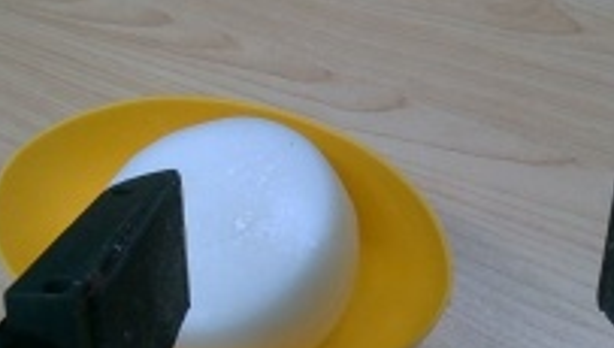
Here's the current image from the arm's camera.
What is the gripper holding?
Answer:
The gripper's jaws are apart and it does not appear to be holding anything.
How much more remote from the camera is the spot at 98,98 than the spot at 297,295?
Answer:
13.1 cm
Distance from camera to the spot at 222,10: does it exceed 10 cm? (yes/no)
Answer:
yes
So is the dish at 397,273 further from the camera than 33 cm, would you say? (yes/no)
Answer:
no
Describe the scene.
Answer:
A smooth white rounded object sits in a shallow yellow dish on a surface with a light wood grain. Two black gripper fingers show at the left and right of the view, with the left one partly in front of the dish and the white object.
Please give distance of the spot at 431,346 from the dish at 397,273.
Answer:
4.6 cm
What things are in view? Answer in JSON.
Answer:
["yellow dish", "white rounded object", "light wood-grain surface", "black gripper fingers"]
